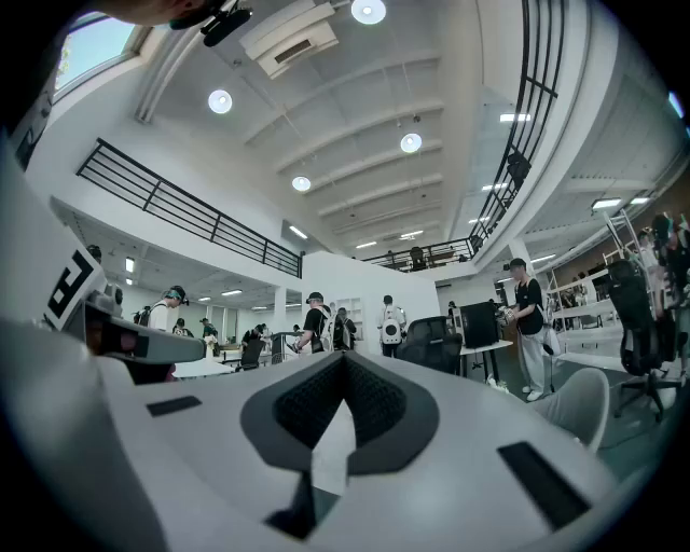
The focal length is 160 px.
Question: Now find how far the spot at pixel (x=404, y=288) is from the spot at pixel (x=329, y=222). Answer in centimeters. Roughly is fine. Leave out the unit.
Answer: 466

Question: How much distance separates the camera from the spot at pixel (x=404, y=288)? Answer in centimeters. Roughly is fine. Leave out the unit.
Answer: 398

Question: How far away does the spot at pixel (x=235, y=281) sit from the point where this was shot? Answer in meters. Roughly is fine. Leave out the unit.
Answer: 4.24

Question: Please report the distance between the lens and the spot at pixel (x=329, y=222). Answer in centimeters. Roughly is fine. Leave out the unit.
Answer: 712

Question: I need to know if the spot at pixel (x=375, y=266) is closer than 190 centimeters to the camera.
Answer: nope

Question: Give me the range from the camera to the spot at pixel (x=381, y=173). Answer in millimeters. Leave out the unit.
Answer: 5151

